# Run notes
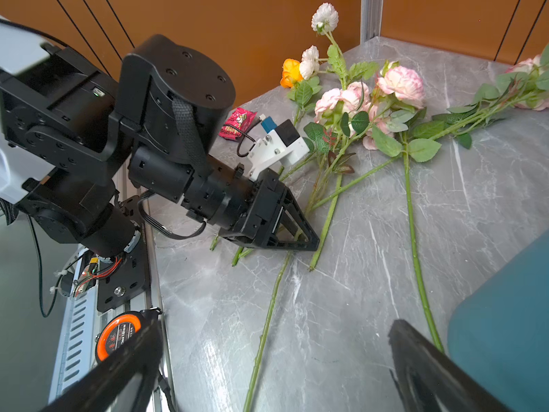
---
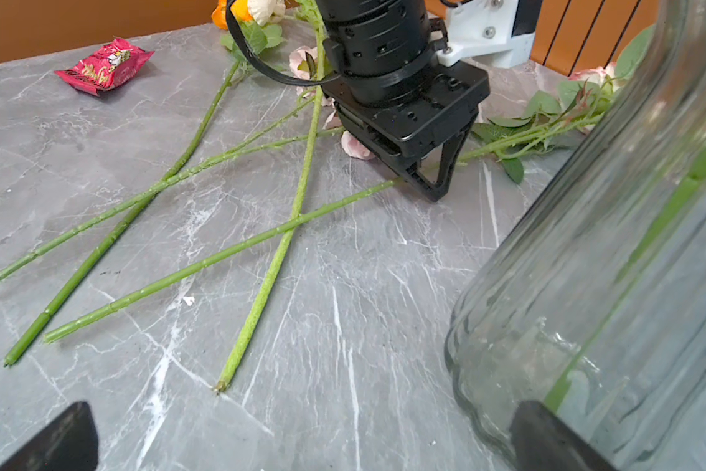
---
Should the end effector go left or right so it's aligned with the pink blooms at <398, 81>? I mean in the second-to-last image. Right
